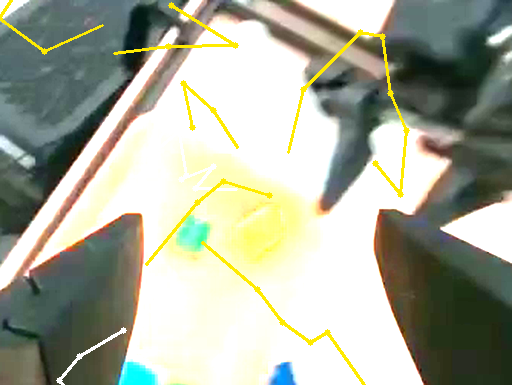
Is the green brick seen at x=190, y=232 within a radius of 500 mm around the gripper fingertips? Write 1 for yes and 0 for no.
1
